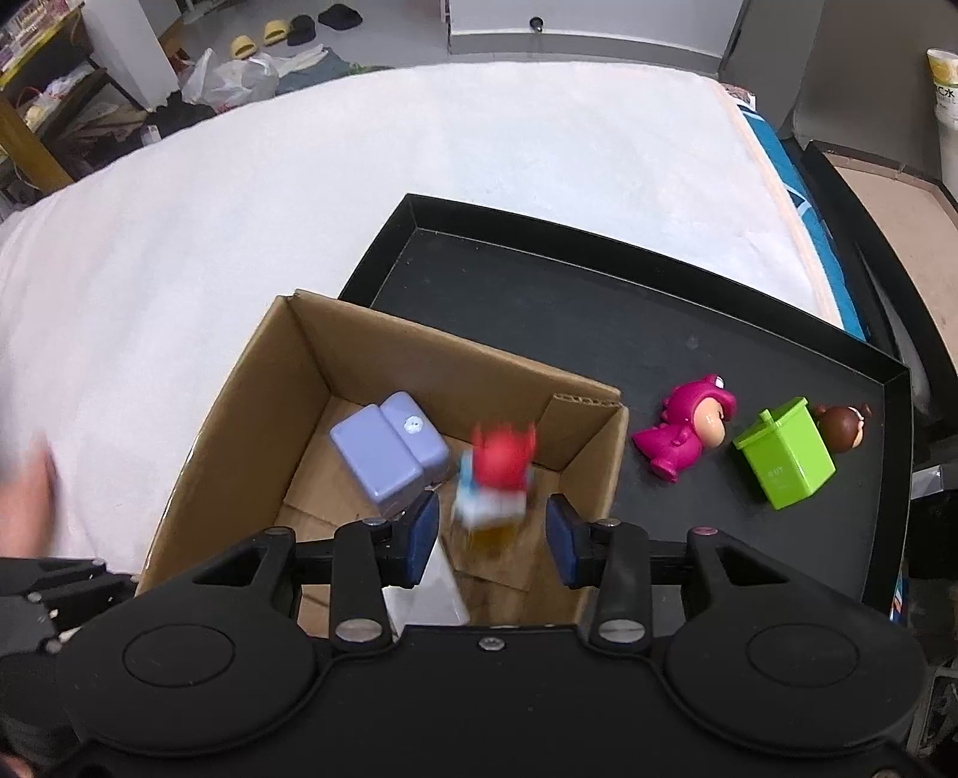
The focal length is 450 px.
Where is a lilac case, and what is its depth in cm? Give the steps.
Position in the image: (387, 471)
Endpoints: (355, 476), (405, 444)
Size in the image = √((405 - 355)² + (476 - 444)²) = 59 px
Actual size ≈ 2.8 cm
Distance = focal length × actual size / size in the image = 450 × 2.8 / 59 = 21.4 cm
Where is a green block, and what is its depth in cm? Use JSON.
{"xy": [783, 447], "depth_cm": 20.7}
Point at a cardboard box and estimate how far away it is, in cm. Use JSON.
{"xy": [264, 463], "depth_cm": 20.7}
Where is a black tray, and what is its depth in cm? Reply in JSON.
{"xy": [643, 322], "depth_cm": 28.4}
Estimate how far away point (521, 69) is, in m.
0.387
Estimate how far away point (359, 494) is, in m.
0.240
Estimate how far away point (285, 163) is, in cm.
35.1
